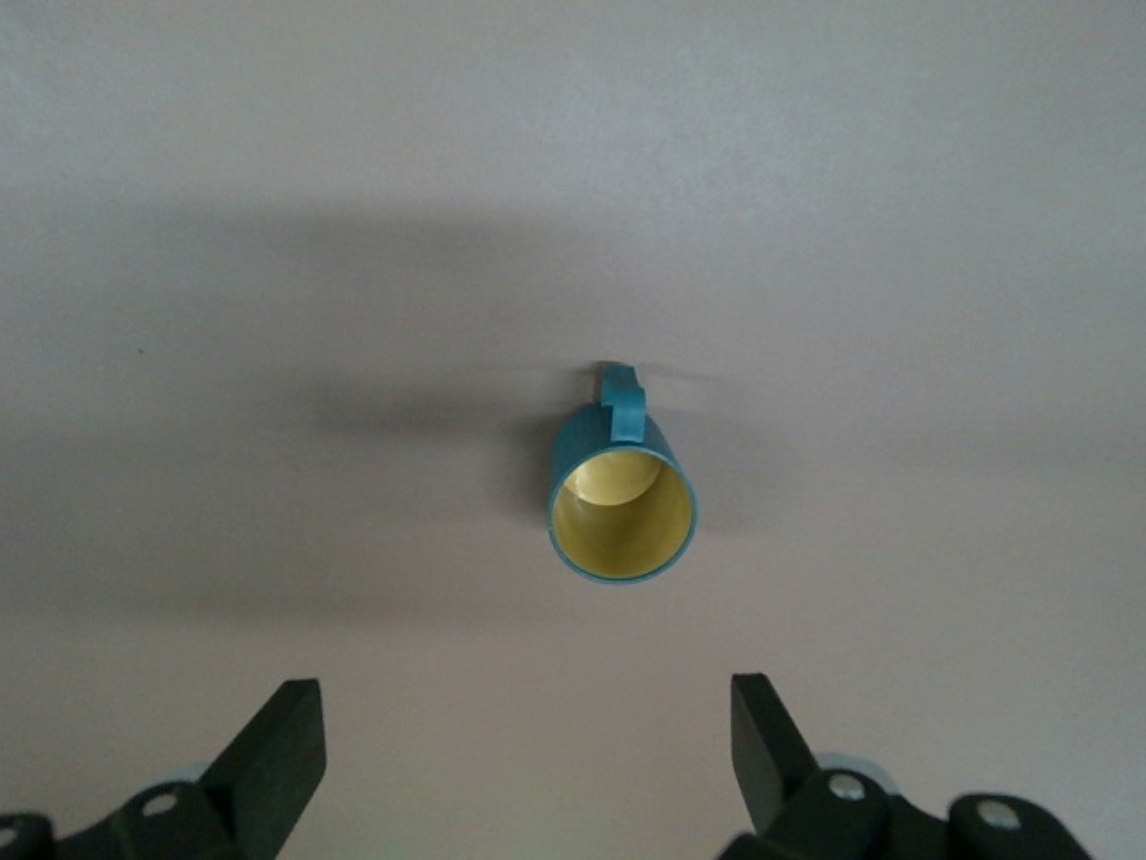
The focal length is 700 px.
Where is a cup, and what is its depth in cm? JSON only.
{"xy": [622, 500], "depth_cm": 46.5}
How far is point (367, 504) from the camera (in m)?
0.472
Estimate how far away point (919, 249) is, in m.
0.420
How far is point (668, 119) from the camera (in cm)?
39.4
